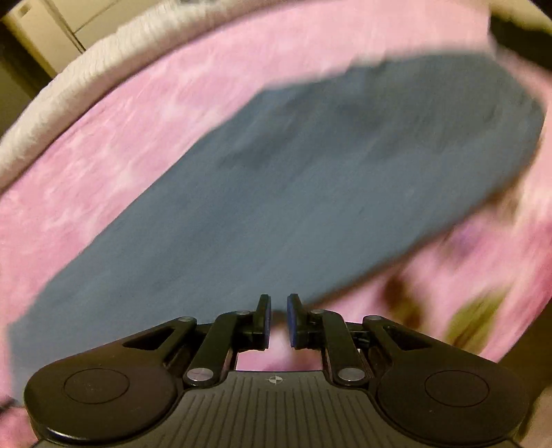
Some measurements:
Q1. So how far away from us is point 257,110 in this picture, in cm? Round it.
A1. 27 centimetres

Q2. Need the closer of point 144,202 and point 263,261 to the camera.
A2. Point 263,261

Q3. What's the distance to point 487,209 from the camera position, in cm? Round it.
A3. 18 centimetres

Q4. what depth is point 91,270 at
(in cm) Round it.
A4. 26 centimetres

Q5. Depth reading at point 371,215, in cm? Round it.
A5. 21 centimetres

